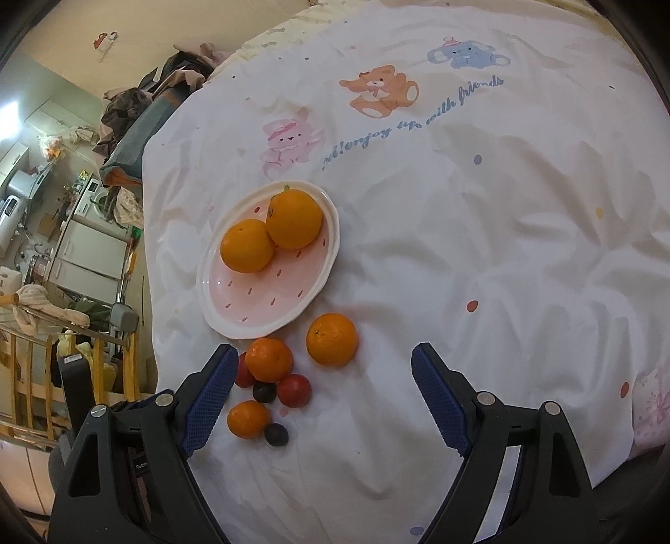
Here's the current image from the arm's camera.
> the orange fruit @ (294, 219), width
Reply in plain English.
The real width of the orange fruit @ (294, 219) is roughly 5.5 cm.
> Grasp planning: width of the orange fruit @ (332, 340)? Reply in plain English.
Side to side, the width of the orange fruit @ (332, 340) is about 4.3 cm.
